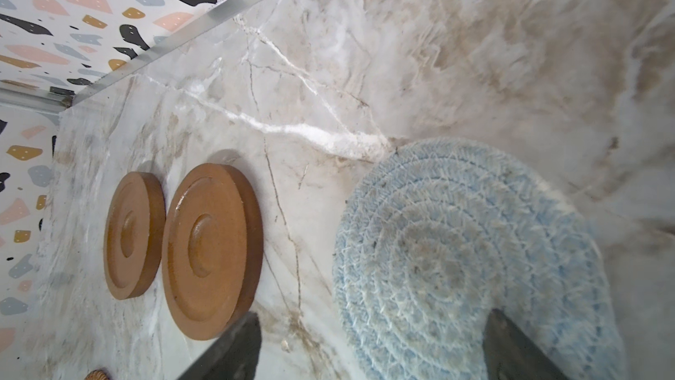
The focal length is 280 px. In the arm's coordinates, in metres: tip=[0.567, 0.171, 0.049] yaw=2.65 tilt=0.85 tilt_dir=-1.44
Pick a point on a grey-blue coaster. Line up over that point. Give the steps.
Grey-blue coaster: pixel (453, 264)
Where the gripper would land: (403, 310)
Offset right in the picture ≈ 0.021 m
Offset up in the picture ≈ 0.019 m
Picture right, in the arm's axes = (cos(yaw), sin(yaw)) = (cos(2.65), sin(2.65)) = (-0.882, 0.472)
Picture up, in the arm's axes = (-sin(yaw), cos(yaw)) = (-0.472, -0.882)
Move = offset right × picture right + offset up × picture up = 0.021 × (-0.882, 0.472) + 0.019 × (-0.472, -0.882) = (-0.027, -0.007) m
Target = tip + move = (0.567, 0.171) + (-0.027, -0.007) = (0.540, 0.164) m
Distance to move = √((-0.027)² + (-0.007)²) = 0.028 m
Lined up before moving (within 0.02 m)? 0.028 ≥ 0.02, so no
